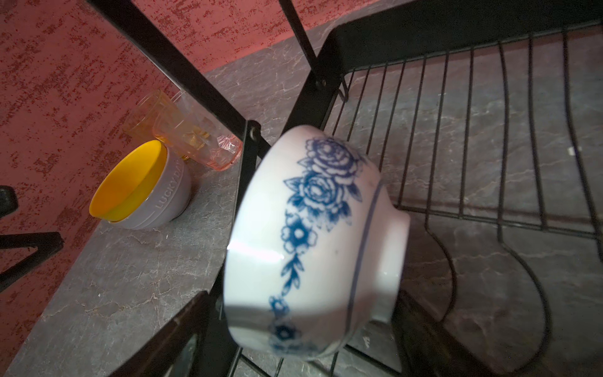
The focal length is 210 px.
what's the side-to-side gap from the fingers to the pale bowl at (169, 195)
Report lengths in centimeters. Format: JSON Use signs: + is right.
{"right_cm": -16}
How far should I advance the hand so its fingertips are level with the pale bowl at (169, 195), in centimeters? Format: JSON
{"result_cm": 17}
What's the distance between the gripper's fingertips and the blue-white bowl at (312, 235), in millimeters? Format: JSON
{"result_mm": 42}
